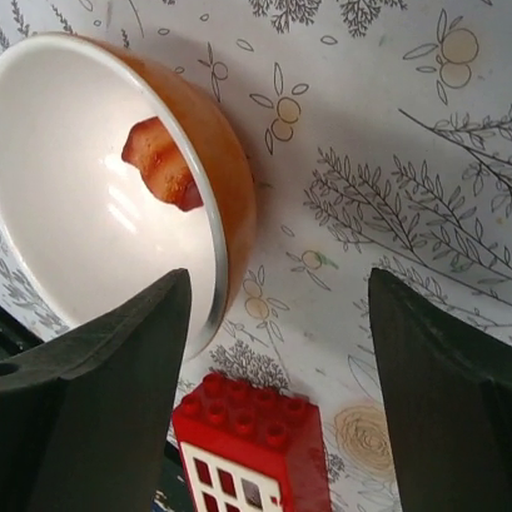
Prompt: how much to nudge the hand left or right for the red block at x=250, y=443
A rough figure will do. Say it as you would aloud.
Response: left twelve millimetres

